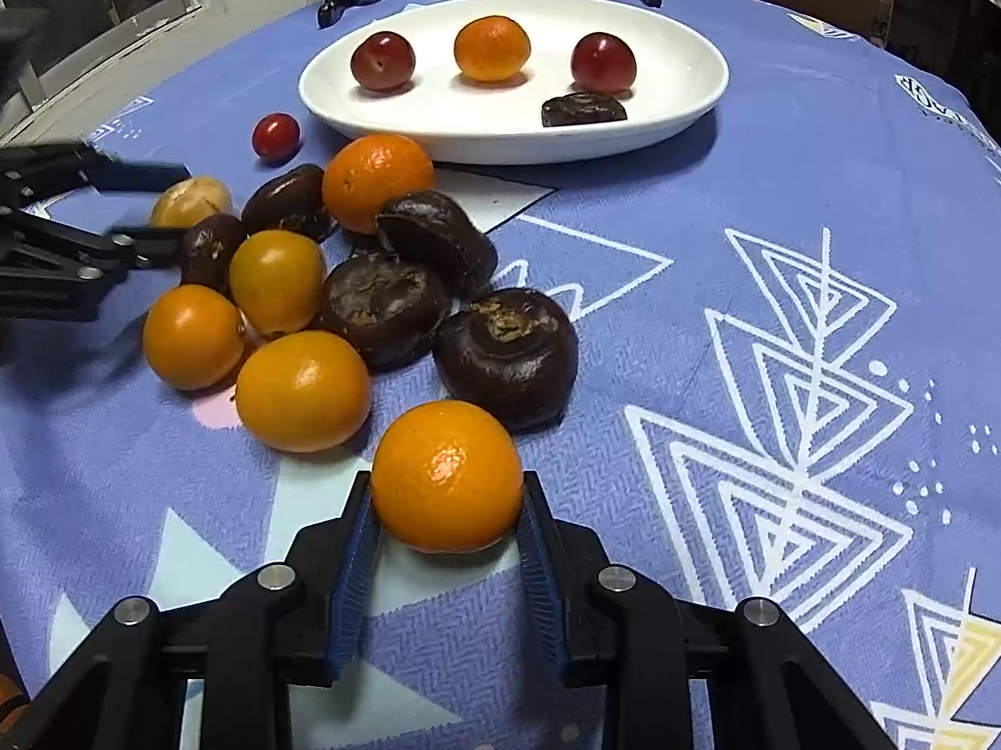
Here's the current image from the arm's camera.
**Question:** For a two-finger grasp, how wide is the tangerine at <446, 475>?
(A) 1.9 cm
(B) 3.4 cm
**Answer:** B

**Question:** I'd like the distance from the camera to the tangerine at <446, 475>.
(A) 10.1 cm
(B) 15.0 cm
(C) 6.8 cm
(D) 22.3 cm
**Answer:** A

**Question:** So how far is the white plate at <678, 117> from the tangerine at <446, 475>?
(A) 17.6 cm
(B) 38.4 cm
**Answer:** A

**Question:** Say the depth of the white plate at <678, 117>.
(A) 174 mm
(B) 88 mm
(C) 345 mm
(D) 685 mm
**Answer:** A

